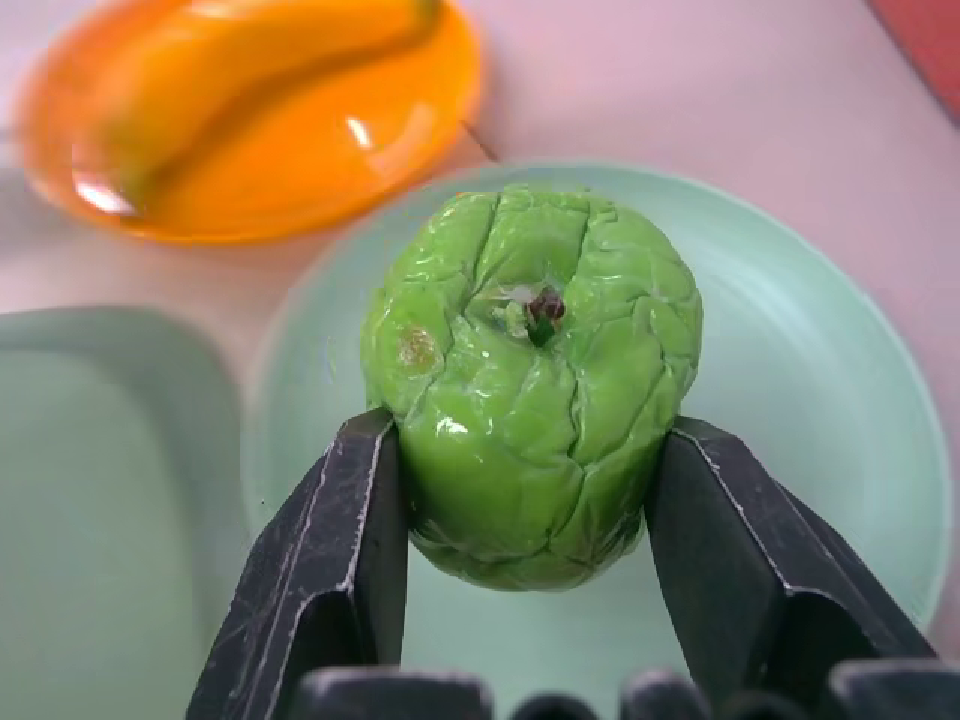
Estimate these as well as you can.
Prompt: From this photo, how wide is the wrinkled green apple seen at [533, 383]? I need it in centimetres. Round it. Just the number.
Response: 5

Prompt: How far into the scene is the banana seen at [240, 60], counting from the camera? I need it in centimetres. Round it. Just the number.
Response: 25

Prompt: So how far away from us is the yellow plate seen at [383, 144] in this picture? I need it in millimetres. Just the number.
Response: 249

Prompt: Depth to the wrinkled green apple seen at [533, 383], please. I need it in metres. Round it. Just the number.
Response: 0.08

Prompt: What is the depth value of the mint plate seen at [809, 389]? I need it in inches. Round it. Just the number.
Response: 7

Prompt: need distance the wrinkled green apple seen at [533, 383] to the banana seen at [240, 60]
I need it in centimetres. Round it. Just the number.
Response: 25

